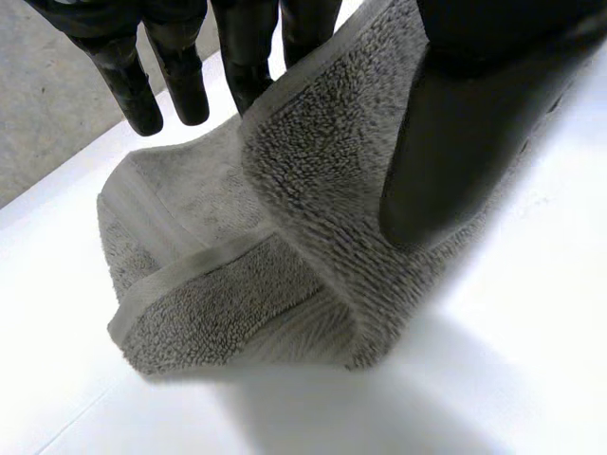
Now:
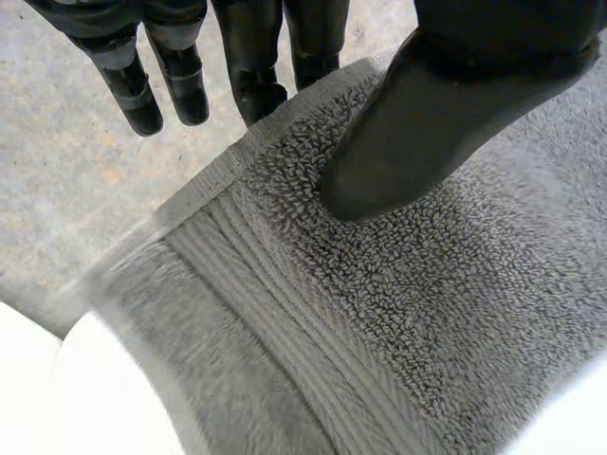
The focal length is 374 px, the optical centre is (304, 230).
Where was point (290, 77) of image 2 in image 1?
hidden
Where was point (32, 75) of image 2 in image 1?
out of view
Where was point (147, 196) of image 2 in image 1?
[2, 130]
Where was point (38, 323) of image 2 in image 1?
out of view
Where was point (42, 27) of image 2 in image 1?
out of view
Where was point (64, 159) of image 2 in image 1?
out of view
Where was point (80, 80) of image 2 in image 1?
out of view
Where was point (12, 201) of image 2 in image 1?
out of view
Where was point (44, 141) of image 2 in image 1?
out of view
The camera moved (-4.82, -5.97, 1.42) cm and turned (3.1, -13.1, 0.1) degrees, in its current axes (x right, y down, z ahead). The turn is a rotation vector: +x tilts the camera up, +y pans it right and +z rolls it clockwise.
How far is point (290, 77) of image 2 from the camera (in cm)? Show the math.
Match in image 1: hidden, so can't triangulate
Estimated depth ≈ 69.1 cm
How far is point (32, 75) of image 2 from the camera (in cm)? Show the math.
Match in image 1: out of view, so can't triangulate
Estimated depth ≈ 52.7 cm
